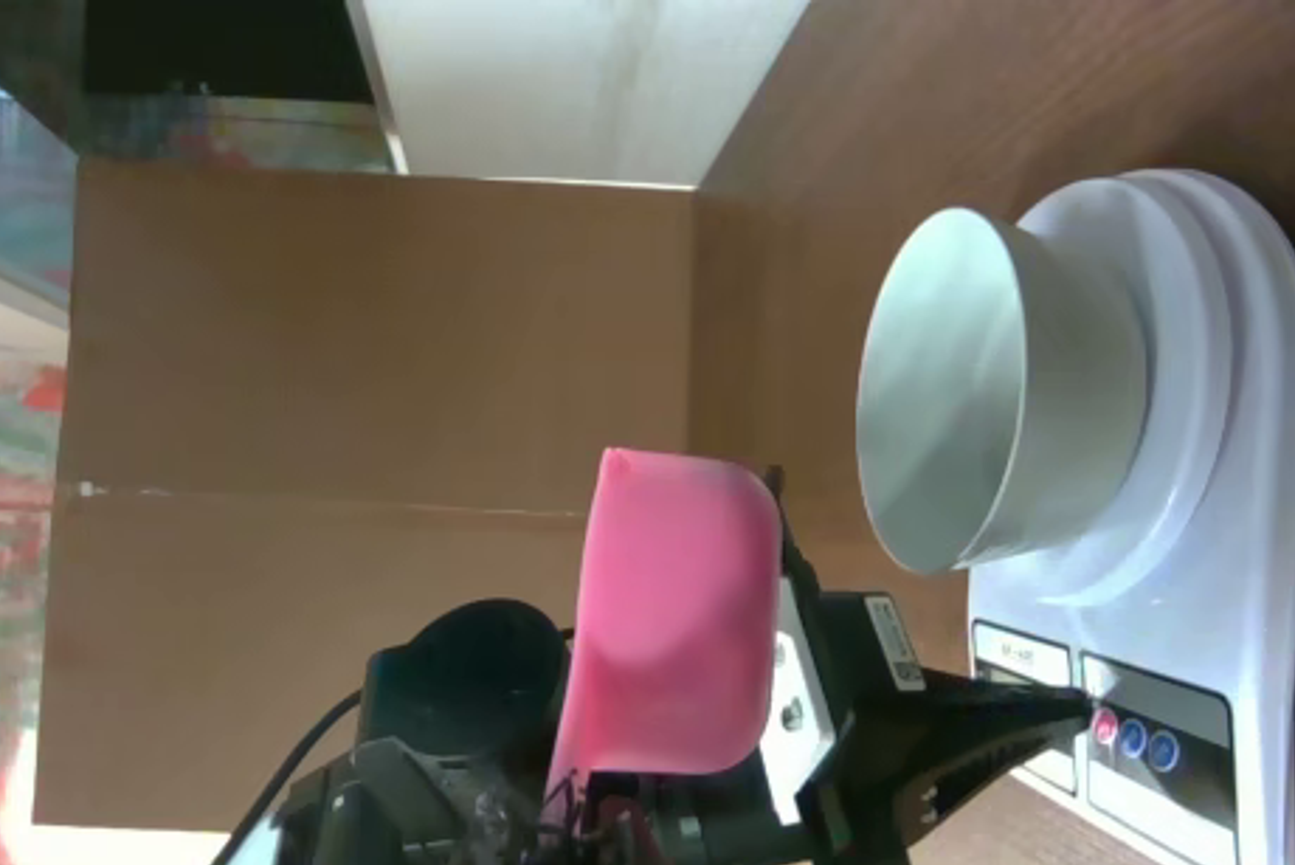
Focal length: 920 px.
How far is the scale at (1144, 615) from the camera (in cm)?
29.3
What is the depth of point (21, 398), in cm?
256.9
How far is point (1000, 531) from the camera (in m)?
0.27
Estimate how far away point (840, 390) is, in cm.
62.2
